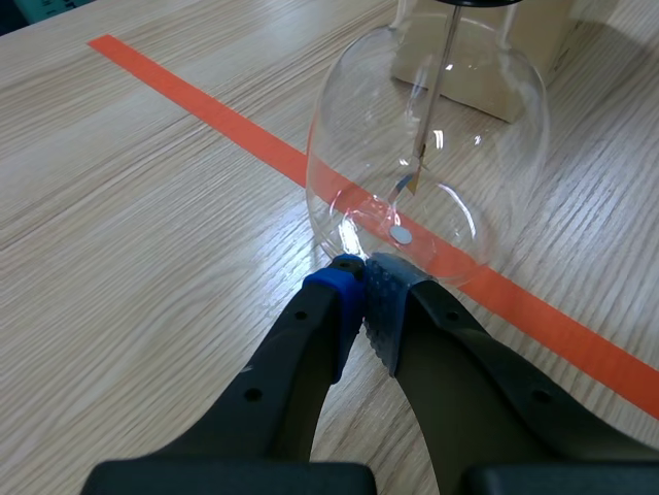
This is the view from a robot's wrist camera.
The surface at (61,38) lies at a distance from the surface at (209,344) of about 300 millimetres.
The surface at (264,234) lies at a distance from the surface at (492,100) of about 167 millimetres.
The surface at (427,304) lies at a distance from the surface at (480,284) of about 88 millimetres.
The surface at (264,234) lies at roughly 204 millimetres from the camera.
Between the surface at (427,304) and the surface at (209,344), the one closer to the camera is the surface at (427,304).
